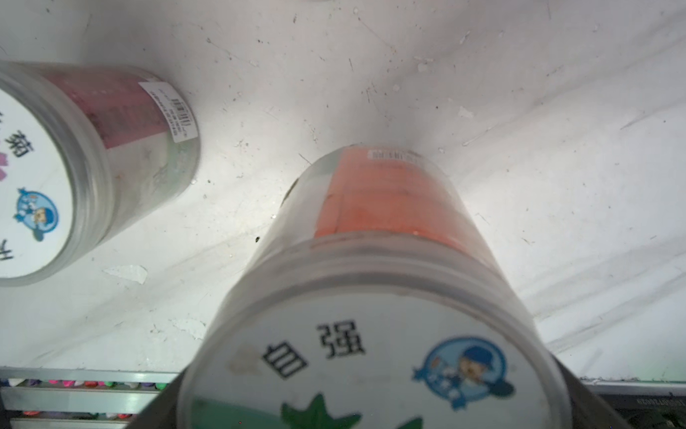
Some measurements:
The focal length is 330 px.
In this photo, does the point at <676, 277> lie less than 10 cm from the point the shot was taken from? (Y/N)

N

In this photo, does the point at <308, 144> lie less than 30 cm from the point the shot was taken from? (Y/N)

Y

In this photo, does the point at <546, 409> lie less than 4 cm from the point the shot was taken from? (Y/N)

N

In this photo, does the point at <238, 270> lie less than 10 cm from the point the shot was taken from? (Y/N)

N

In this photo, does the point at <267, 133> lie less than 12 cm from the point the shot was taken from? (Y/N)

N

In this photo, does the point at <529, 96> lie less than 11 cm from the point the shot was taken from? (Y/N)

N

